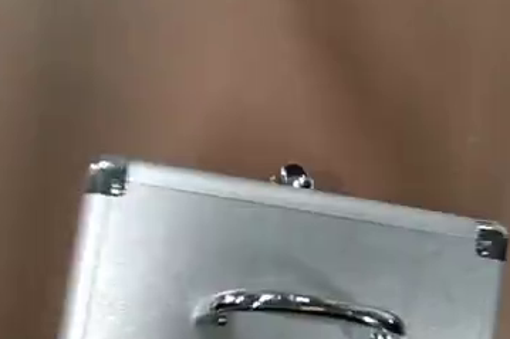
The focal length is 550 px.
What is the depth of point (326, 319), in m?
0.303
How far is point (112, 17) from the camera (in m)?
0.455
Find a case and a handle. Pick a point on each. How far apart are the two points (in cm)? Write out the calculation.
Case: pixel (331, 312), depth ≈ 29.1 cm
Handle: pixel (215, 309), depth ≈ 29.1 cm
Offset in the image plane ≈ 6.1 cm
Depth offset = 29.1 - 29.1 = 0.0 cm
Distance = √(offset in the image plane² + depth offset²) = √(6.1² + 0.0²) = 6.1 cm
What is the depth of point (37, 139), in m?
0.443
